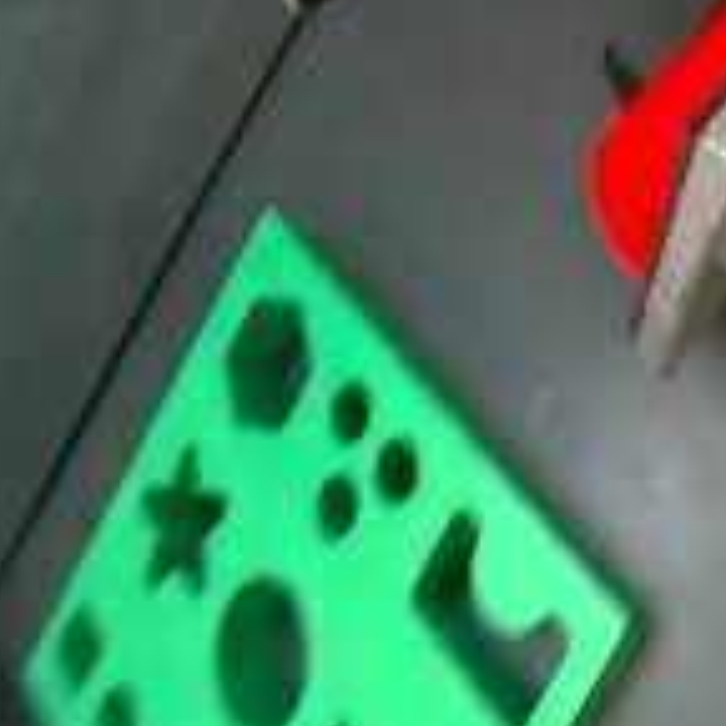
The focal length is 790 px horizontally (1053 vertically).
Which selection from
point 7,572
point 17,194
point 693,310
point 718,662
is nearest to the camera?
point 693,310

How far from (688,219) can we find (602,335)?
0.26 meters

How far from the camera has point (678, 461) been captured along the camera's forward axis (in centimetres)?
33.7

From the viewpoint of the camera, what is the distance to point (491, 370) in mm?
387

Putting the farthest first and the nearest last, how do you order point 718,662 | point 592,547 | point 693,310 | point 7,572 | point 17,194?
point 7,572 → point 17,194 → point 592,547 → point 718,662 → point 693,310

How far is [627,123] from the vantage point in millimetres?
237

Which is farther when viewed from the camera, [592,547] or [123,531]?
[123,531]

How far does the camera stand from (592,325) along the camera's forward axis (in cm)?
36.3

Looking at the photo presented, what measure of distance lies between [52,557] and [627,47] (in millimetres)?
414

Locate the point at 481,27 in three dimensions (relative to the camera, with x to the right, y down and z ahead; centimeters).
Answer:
(6.4, -13.6, 41.4)

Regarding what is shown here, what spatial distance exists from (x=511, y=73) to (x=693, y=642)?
22.4cm

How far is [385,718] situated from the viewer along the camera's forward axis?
13.30 inches

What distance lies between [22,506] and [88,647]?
115mm

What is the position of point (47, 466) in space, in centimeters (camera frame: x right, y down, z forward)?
(-20.0, 4.8, 52.6)

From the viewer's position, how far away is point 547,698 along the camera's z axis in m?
0.30

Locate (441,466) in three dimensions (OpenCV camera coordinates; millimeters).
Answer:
(34, 33, 339)

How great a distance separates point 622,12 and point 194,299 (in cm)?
27.8

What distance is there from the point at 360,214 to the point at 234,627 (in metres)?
0.17

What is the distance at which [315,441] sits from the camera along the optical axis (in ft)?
1.23

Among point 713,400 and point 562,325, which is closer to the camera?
point 713,400

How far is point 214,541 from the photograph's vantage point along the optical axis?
396mm

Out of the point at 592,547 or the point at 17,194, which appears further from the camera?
the point at 17,194

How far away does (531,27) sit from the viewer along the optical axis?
0.40 metres
